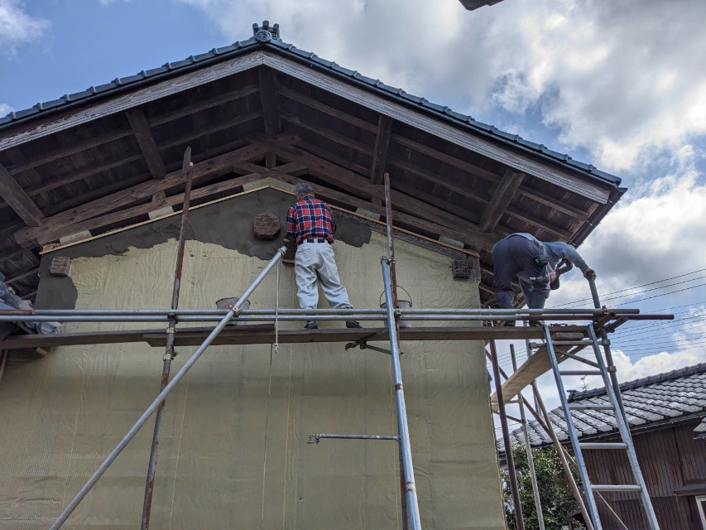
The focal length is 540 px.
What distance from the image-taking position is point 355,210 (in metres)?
6.52

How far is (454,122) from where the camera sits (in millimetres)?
5551

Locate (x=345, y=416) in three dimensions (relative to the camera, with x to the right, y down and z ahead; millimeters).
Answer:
(-74, 1508, 5316)

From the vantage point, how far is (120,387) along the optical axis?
17.7 ft

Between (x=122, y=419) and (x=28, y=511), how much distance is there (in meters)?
1.07

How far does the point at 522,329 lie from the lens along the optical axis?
5062 millimetres

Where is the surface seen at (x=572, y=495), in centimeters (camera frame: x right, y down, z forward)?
(419, 441, 1023)

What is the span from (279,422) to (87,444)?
6.05 ft

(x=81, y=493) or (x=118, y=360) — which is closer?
(x=81, y=493)

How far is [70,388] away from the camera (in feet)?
17.7

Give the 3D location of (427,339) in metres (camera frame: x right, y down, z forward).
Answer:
(0.70, 0.70, 5.05)

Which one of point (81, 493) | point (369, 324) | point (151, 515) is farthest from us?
point (369, 324)

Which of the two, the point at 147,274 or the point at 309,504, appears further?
the point at 147,274

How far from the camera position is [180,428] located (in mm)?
5203

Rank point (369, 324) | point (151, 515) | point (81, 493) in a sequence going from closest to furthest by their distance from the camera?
point (81, 493)
point (151, 515)
point (369, 324)

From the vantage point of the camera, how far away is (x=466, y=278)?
6129 millimetres

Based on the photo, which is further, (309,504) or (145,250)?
(145,250)

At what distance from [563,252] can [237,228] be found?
363cm

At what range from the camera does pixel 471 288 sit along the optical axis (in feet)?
20.0

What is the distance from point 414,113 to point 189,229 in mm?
2894

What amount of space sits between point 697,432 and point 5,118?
31.9 feet

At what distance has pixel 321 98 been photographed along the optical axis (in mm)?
6125

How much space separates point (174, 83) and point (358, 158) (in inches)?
87.9
